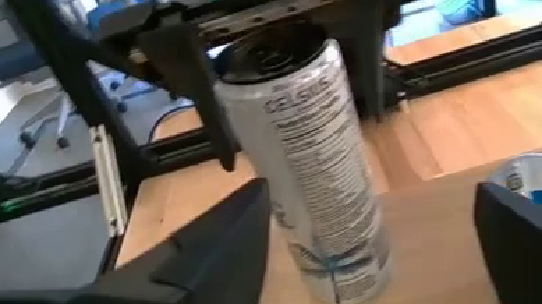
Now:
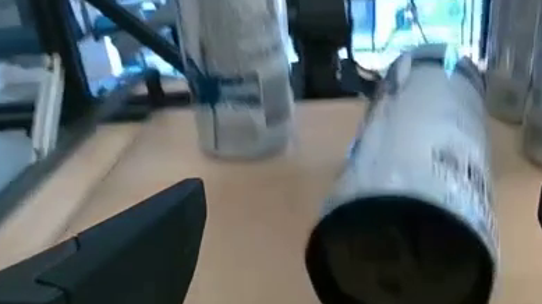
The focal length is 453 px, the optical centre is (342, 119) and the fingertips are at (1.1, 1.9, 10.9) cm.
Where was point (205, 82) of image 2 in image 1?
[321, 261]
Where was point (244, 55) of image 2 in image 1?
[352, 230]
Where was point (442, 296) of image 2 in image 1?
out of view
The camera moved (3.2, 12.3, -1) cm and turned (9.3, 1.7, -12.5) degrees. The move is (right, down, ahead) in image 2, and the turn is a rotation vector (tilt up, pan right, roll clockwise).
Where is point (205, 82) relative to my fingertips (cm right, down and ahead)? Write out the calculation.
Same point in image 1: (321, 261)
Lens distortion: small
Corrected for the turn = (321, 261) rotated by (-9.3, -1.7, 12.5) degrees = (265, 337)
Parallax in y = 337 - 82 = 255 px
Pixels from centre = 337 - 119 = 218 px
Depth = (focal length * move down - pixels from centre * move ahead) / parallax = (453 * 12.3 - 218 * (-1)) / 255 = (5571.9 - (-218)) / 255 = 5789.9 / 255 = 22.7 cm
Right of the camera = (x - centre x) * depth / focal length = (205 - 342) * 22.7 / 453 = -6.9 cm
Down from the camera = (y - centre y) * depth / focal length = (82 - 119) * 22.7 / 453 = -1.9 cm
From the fingertips = (right, down, depth) - fingertips = (-6.9, -1.9, 22.7) - (1.1, 1.9, 10.9) = (-8.0, -3.8, 11.8) cm
Between the fingers? no
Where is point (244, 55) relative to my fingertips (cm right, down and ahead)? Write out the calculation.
Same point in image 1: (352, 230)
Lens distortion: small
Corrected for the turn = (352, 230) rotated by (-9.3, -1.7, 12.5) degrees = (305, 309)
Parallax in y = 309 - 55 = 254 px
Pixels from centre = 309 - 119 = 190 px
Depth = (focal length * move down - pixels from centre * move ahead) / parallax = (453 * 12.3 - 190 * (-1)) / 254 = (5571.9 - (-190)) / 254 = 5761.9 / 254 = 22.7 cm
Right of the camera = (x - centre x) * depth / focal length = (244 - 342) * 22.7 / 453 = -4.9 cm
Down from the camera = (y - centre y) * depth / focal length = (55 - 119) * 22.7 / 453 = -3.2 cm
From the fingertips = (right, down, depth) - fingertips = (-4.9, -3.2, 22.7) - (1.1, 1.9, 10.9) = (-6.0, -5.1, 11.8) cm
Between the fingers? no
